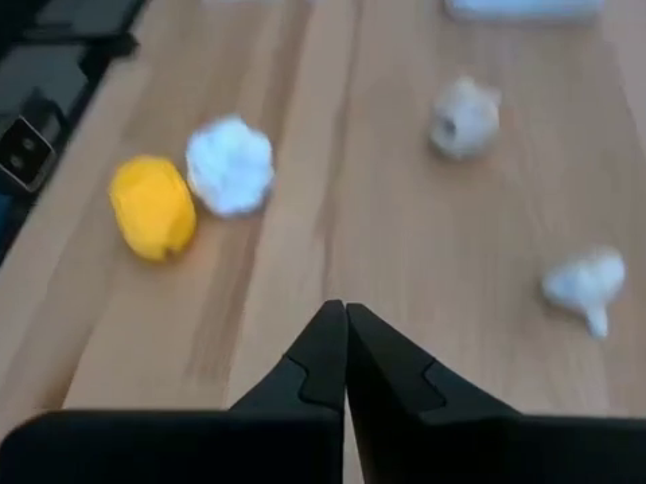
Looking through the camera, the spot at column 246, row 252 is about 27.5 cm away.
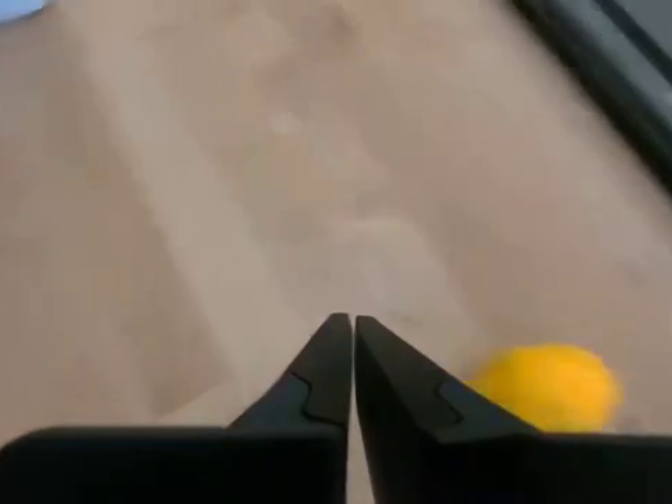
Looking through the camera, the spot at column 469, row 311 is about 26.7 cm away.
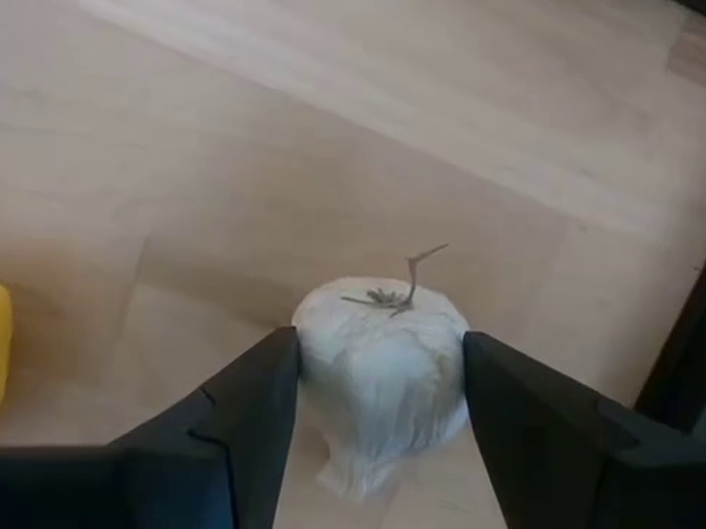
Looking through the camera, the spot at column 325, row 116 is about 12.0 cm away.
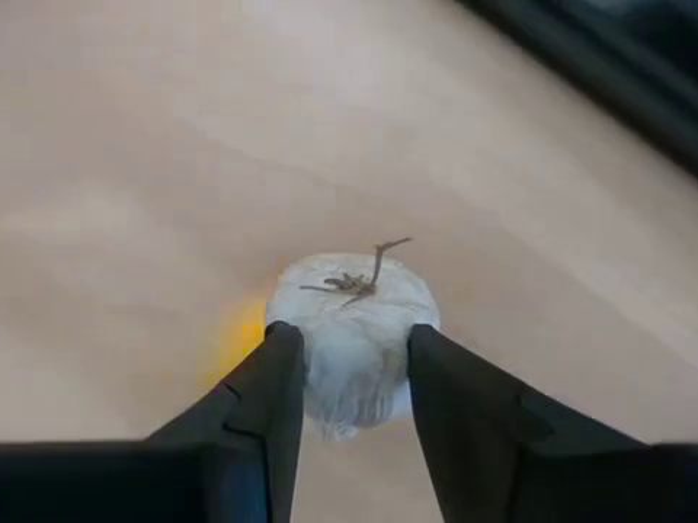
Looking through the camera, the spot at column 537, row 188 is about 21.1 cm away.
